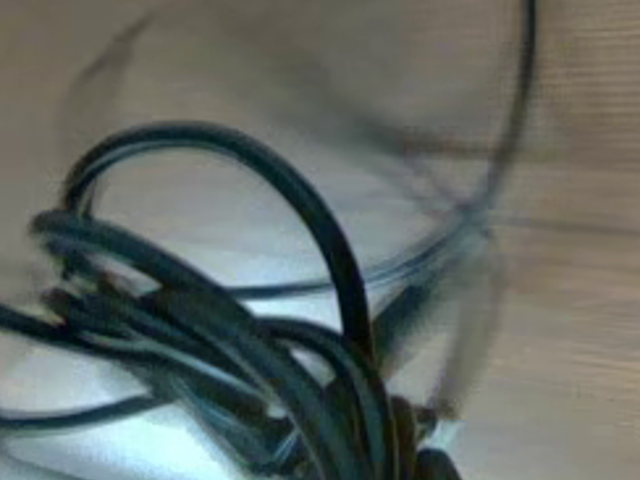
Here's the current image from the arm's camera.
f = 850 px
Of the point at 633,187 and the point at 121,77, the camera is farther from the point at 121,77.
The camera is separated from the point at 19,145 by 14.2in.
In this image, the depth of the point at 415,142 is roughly 9.6in.
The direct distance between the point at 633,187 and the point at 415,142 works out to 2.5in.
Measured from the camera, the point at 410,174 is 9.8in away.
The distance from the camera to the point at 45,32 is 13.0in.
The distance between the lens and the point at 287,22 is 10.2in.
